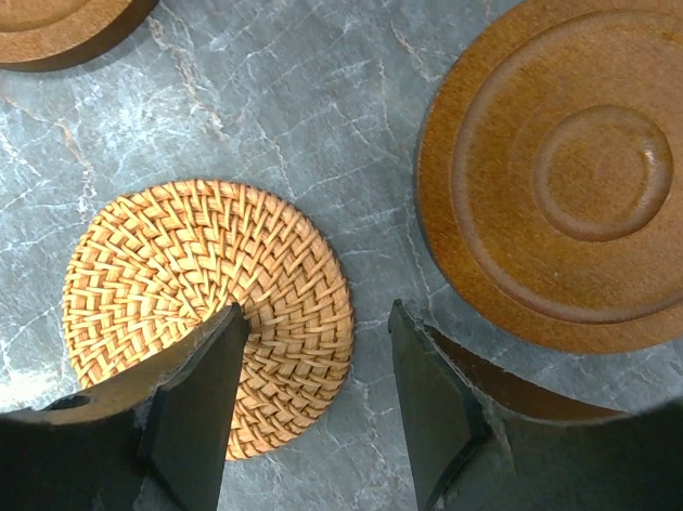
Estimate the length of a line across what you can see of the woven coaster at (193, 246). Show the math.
Real span ~ 9.9 cm
Opposite edges: (80, 241), (345, 374)
Span in the image = sqrt((345 - 80)**2 + (374 - 241)**2) = 297 px
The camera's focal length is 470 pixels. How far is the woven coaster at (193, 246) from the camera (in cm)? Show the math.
Depth = focal length * real span / span in the image = 470 * 9.9 / 297 = 15.7 cm
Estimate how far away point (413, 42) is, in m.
0.146
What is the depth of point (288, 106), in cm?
15.1
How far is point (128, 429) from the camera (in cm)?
6.2
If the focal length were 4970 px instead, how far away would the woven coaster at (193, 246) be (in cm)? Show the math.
Depth = focal length * real span / span in the image = 4970 * 9.9 / 297 = 165.7 cm
